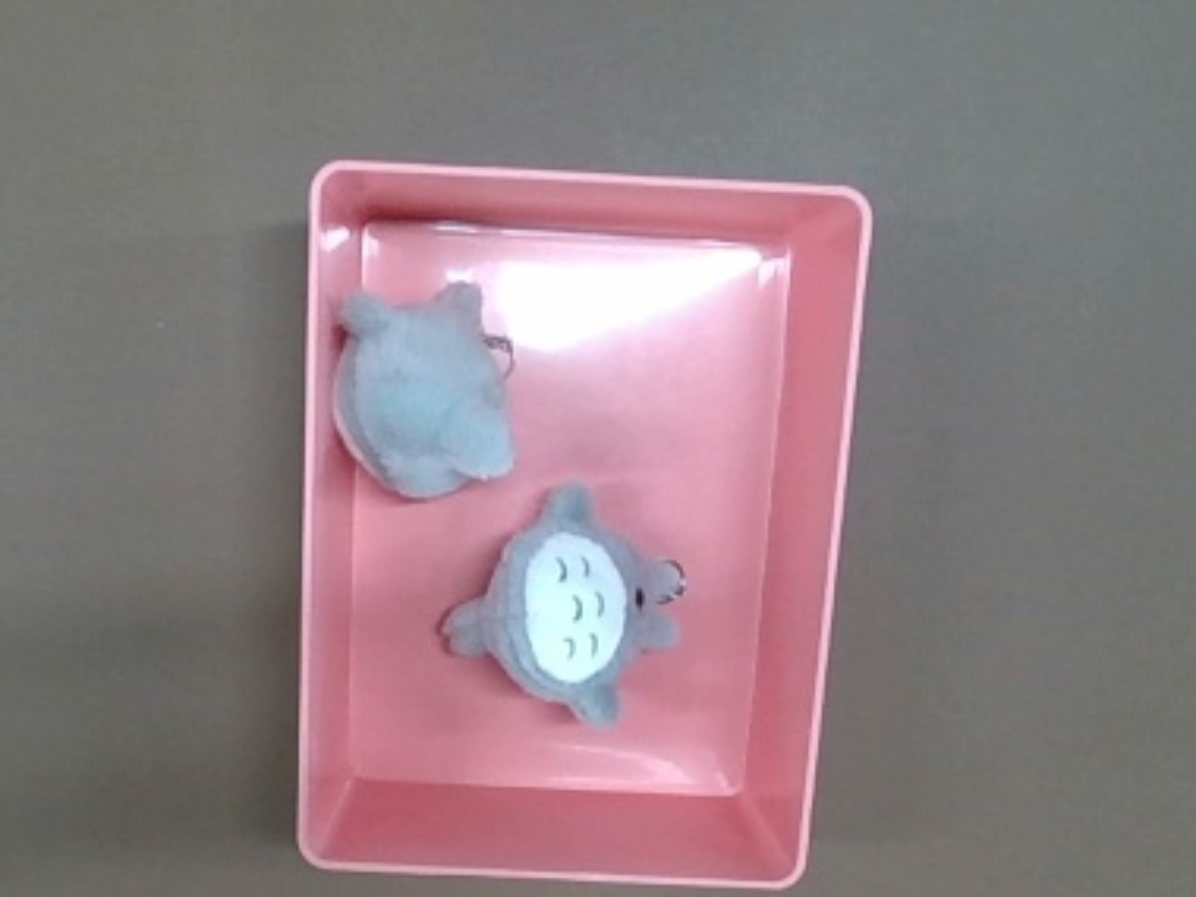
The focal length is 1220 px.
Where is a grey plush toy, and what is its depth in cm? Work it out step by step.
Pixel: (568, 615)
Edge pixels: (518, 682), (633, 548)
Size in the image = sqrt((633 - 518)**2 + (682 - 548)**2) = 177 px
True size ~ 8.7 cm
Depth = focal length * true size / size in the image = 1220 * 8.7 / 177 = 60.0 cm
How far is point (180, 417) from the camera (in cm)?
63.4
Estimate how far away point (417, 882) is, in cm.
68.3
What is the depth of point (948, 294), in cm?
61.9
